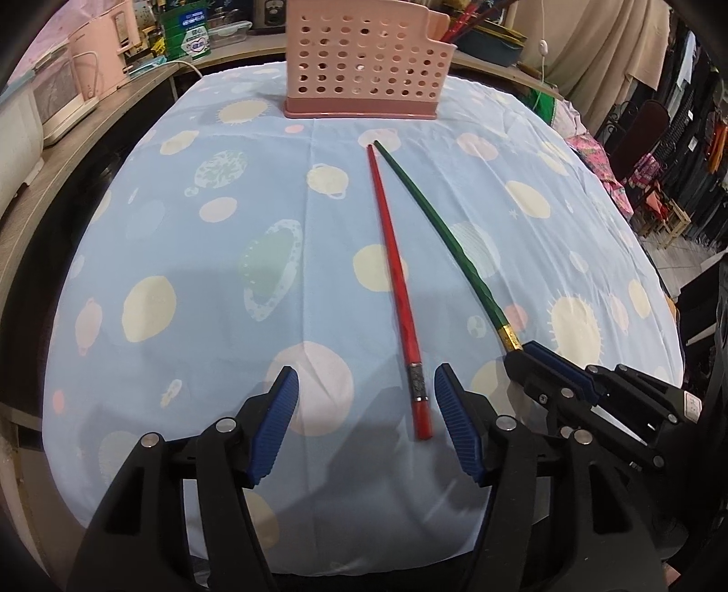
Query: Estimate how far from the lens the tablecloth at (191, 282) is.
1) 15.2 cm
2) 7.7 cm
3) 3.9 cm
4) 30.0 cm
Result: 1
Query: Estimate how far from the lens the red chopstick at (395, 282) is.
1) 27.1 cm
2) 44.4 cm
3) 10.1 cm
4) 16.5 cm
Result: 4
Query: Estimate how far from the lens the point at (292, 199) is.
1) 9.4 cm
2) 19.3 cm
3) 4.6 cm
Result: 2
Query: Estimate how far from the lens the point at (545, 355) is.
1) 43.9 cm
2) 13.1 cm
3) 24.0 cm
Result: 2
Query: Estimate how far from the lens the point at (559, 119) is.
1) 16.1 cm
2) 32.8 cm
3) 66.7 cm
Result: 3
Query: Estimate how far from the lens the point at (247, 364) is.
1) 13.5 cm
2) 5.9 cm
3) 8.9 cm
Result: 1
